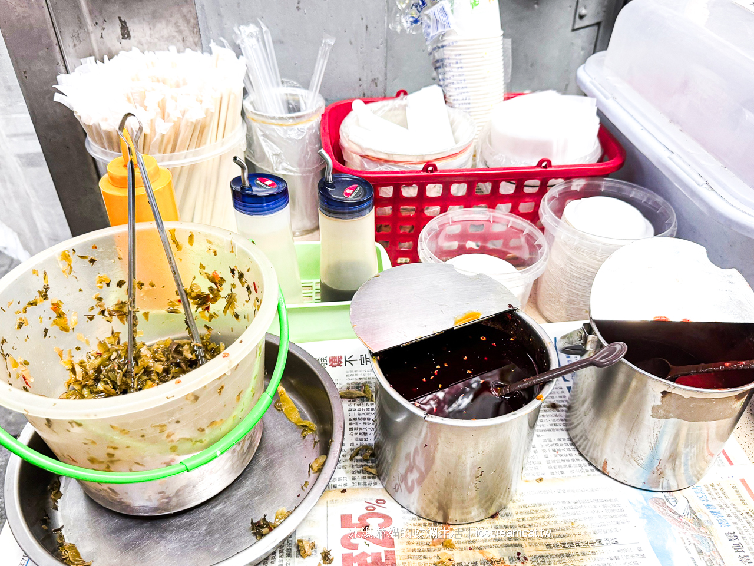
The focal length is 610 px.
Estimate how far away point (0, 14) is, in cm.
72.7
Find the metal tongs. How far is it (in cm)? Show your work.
Pixel: (163, 237)
Opposite edges: (124, 115), (201, 363)
Apparent size = sqrt((201 - 124)^2 + (363 - 115)^2) = 260 px
Physical size ≈ 20.9 cm
Depth = focal length * physical size / apparent size = 610 * 20.9 / 260 = 49.0 cm
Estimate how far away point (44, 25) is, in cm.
74.5
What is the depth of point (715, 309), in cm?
54.5
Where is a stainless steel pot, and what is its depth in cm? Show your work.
Pixel: (432, 442)
Opposite edges: (423, 265), (466, 520)
Apparent size = sqrt((466 - 423)^2 + (520 - 265)^2) = 259 px
Physical size ≈ 21.9 cm
Depth = focal length * physical size / apparent size = 610 * 21.9 / 259 = 51.6 cm
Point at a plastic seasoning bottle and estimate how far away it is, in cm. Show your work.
Pixel: (344, 234)
Opposite edges: (323, 151), (346, 299)
Apparent size = sqrt((346 - 323)^2 + (299 - 151)^2) = 150 px
Physical size ≈ 15.9 cm
Depth = focal length * physical size / apparent size = 610 * 15.9 / 150 = 64.7 cm
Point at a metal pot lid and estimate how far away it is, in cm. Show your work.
Pixel: (423, 304)
Opposite edges: (350, 315), (512, 293)
Apparent size = sqrt((512 - 350)^2 + (315 - 293)^2) = 163 px
Physical size ≈ 14.4 cm
Depth = focal length * physical size / apparent size = 610 * 14.4 / 163 = 53.9 cm
